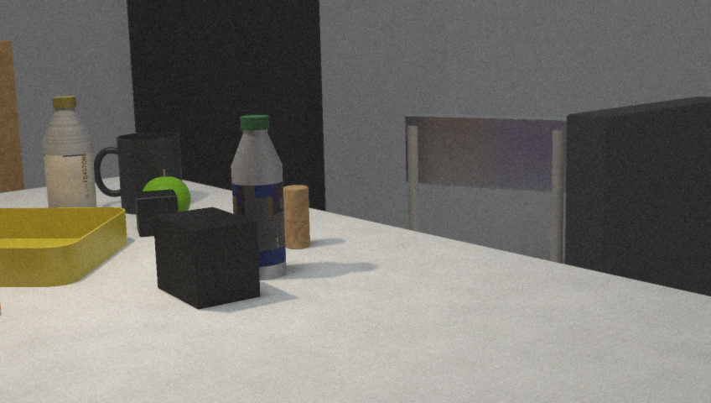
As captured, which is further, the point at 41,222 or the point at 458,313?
the point at 41,222

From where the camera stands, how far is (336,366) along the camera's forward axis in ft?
2.631

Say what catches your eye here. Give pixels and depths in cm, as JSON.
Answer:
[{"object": "cylinder", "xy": [297, 217], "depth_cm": 118.9}, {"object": "mug", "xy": [140, 164], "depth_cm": 141.4}]

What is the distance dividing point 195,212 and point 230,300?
109mm

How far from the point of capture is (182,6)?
2637 mm

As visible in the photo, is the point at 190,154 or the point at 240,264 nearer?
the point at 240,264

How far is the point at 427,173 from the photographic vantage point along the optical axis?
2.550 m

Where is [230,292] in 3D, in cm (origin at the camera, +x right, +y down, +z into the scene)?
(-12.4, 9.0, 98.2)

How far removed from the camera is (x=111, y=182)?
5.609 feet

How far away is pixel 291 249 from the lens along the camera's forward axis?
3.926 ft

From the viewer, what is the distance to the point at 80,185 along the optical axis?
1.288 meters

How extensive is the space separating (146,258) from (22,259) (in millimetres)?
159

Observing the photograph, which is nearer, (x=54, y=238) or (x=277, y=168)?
(x=277, y=168)

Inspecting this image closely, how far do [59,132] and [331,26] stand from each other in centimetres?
356.0

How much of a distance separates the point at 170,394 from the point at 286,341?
0.141 metres

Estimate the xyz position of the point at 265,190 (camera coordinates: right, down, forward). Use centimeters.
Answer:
(-9.5, -1.2, 104.7)

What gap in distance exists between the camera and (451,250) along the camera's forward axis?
1172 mm

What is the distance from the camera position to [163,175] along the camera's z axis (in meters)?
1.364
